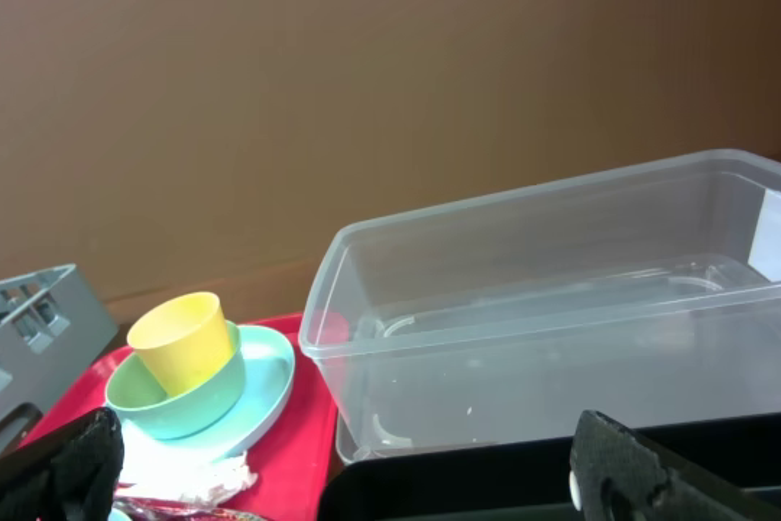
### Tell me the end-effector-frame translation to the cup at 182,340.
12.3 centimeters left; 12.8 centimeters down; 21.8 centimeters forward

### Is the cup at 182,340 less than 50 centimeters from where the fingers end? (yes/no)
yes

